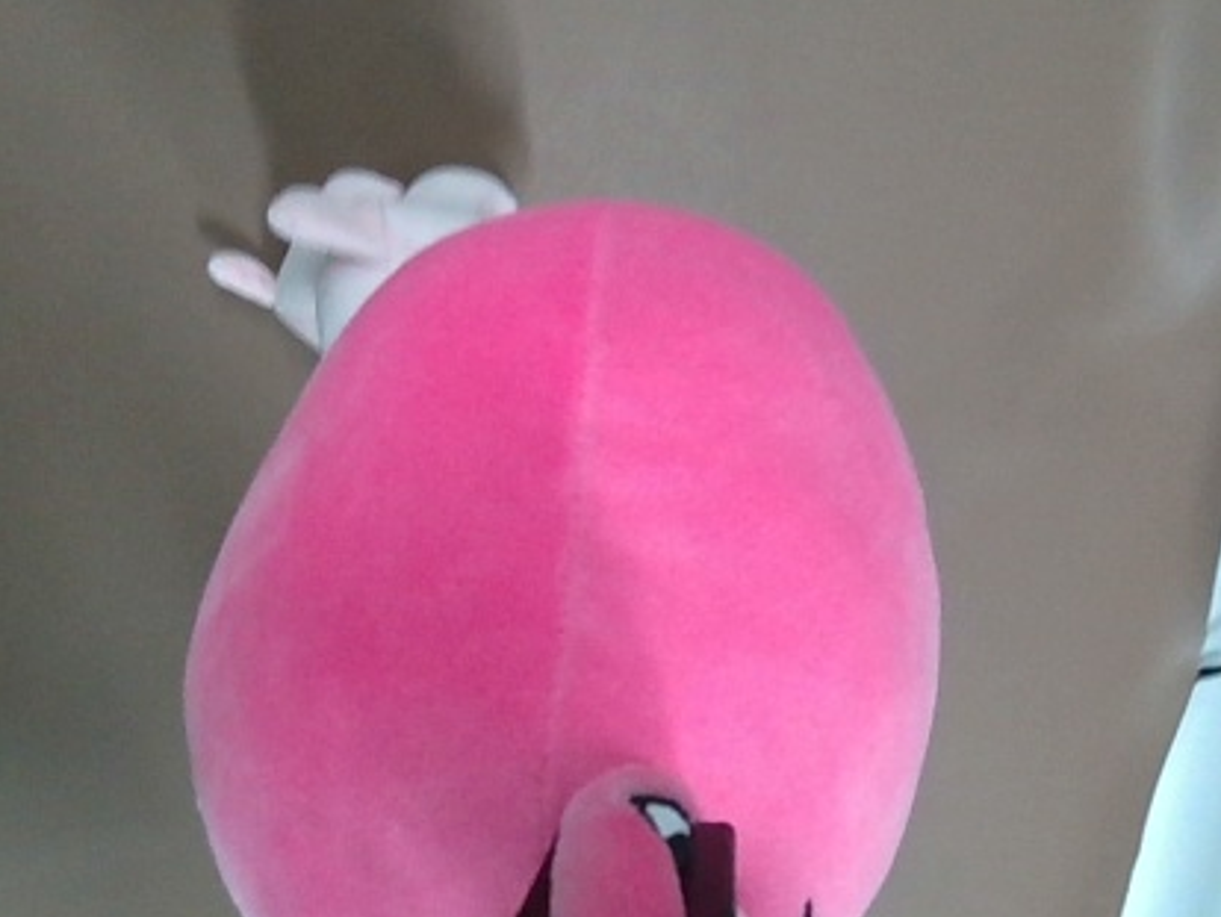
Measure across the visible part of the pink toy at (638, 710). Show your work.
Physical span ≈ 12.4 cm
Edge pixels: (281, 435), (872, 891)
Apparent span = √((872 − 281)² + (891 − 435)²) = 746 px
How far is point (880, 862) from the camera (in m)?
0.19
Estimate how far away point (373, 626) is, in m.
0.17
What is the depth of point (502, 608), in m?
0.17
